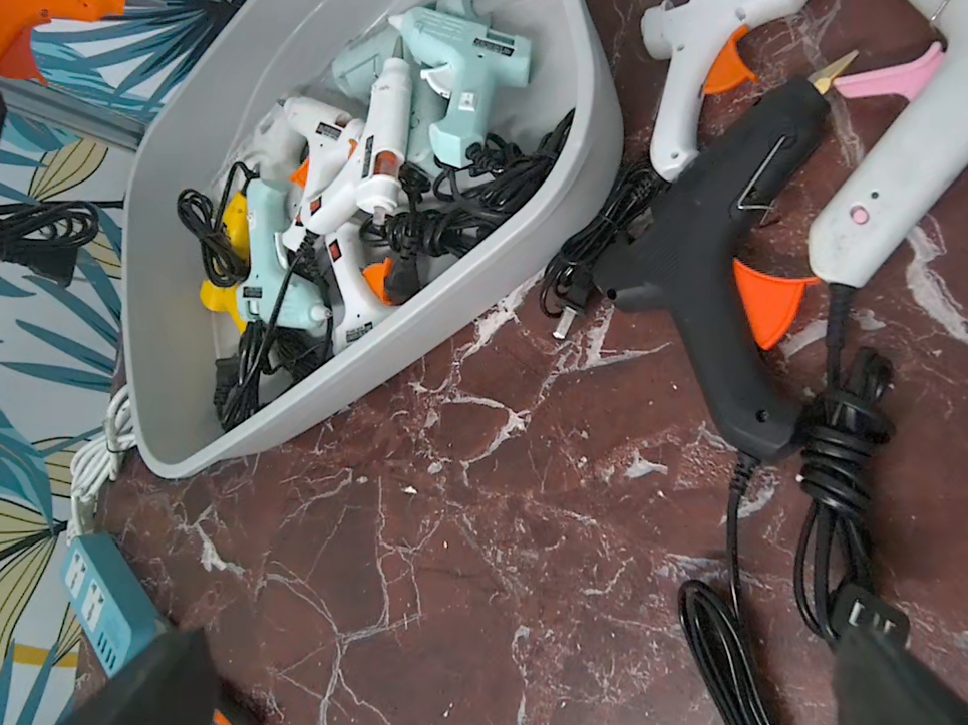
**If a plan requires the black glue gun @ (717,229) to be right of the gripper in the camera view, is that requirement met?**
yes

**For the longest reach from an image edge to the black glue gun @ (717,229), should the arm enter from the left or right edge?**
left

